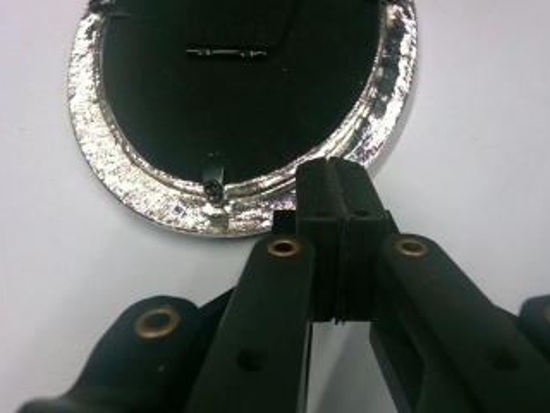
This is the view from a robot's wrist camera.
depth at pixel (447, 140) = 119 mm
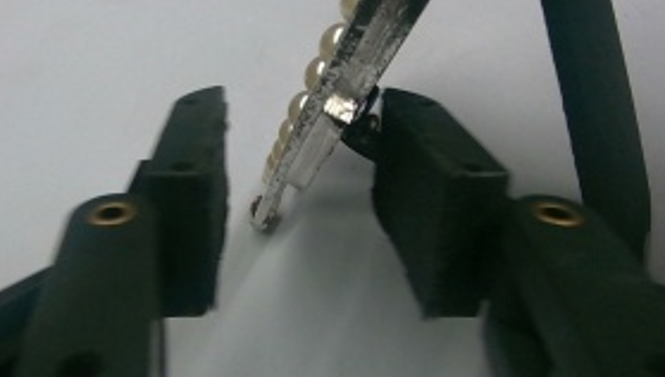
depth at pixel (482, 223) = 84 mm
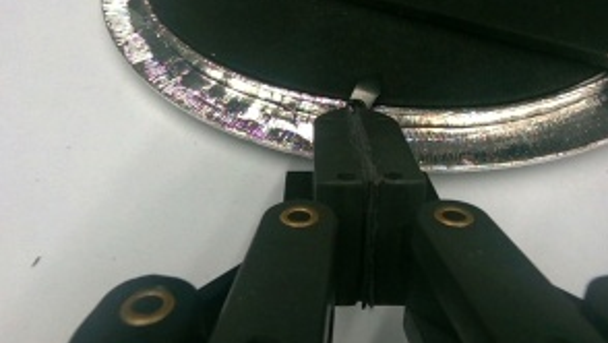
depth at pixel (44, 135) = 128 mm
